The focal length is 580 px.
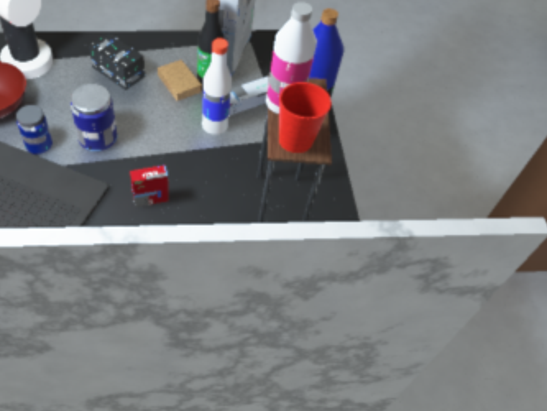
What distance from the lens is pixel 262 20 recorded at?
9.311 ft

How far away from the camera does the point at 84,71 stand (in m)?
1.420

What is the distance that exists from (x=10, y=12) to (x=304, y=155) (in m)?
0.749

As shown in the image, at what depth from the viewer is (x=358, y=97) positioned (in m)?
2.591

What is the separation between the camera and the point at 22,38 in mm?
1315

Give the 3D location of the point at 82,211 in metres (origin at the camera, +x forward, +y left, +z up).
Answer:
(1.161, 0.390, -0.011)

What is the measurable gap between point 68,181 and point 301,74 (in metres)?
0.558

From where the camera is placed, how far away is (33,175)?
119.9 centimetres

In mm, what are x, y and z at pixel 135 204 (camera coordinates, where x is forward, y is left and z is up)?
(1191, 287, 3)

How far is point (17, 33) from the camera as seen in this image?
129.9 centimetres

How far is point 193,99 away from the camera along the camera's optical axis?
4.609 feet

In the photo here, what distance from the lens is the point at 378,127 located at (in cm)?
249.7

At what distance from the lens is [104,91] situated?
47.58 inches

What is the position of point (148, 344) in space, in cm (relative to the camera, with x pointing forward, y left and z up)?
(79.2, 17.3, -19.2)
